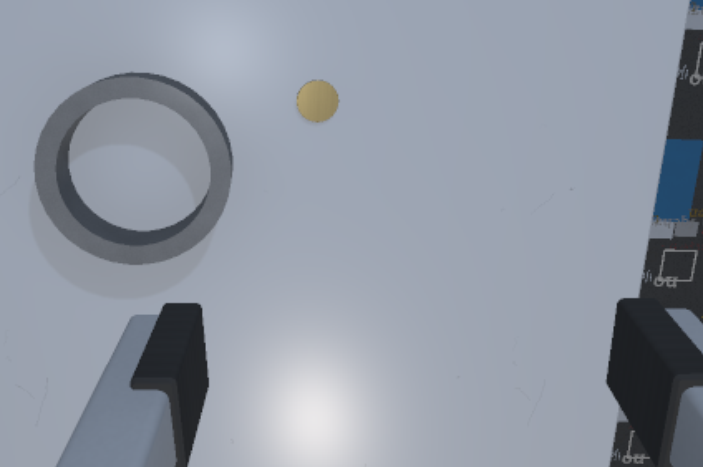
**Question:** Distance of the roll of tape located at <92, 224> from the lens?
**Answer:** 36 centimeters

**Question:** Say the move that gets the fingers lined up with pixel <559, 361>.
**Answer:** 13 centimeters right and 19 centimeters down

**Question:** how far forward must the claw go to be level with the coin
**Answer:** 27 centimeters

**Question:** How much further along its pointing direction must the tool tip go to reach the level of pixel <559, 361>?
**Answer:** 26 centimeters

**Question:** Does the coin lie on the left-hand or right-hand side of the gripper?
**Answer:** left

